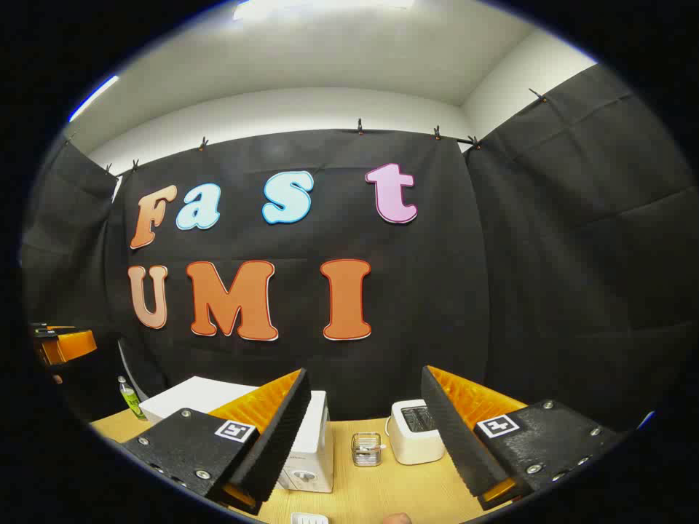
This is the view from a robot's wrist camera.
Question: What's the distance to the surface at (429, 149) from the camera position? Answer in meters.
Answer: around 0.888 meters

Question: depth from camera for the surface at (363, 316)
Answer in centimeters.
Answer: around 71.4 centimeters

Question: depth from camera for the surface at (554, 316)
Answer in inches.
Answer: around 19.4 inches

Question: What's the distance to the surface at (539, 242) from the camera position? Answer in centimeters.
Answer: around 58.5 centimeters

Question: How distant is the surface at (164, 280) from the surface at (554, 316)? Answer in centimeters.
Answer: around 136.4 centimeters

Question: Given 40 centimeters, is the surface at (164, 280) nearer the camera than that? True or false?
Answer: false

